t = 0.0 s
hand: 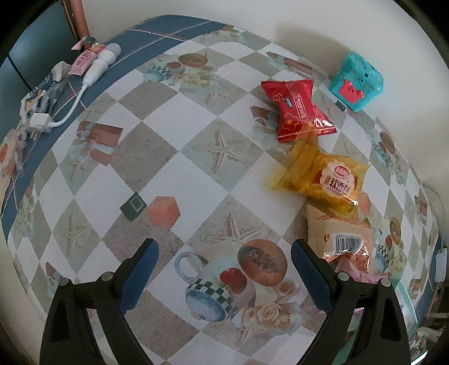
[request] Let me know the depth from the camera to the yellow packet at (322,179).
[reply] 13 cm
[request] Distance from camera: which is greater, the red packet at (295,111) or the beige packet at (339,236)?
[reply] the red packet
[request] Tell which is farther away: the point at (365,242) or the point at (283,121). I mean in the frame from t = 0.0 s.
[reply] the point at (283,121)
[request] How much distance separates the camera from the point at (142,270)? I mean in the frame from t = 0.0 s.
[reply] 8 cm
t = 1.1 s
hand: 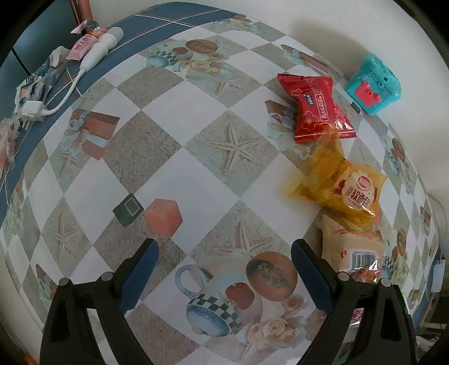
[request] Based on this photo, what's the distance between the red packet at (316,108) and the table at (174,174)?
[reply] 15 cm
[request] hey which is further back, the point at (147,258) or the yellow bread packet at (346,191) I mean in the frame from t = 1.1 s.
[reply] the yellow bread packet at (346,191)
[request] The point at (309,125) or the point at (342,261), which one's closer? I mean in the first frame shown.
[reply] the point at (342,261)
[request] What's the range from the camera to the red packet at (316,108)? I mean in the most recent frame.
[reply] 14 cm
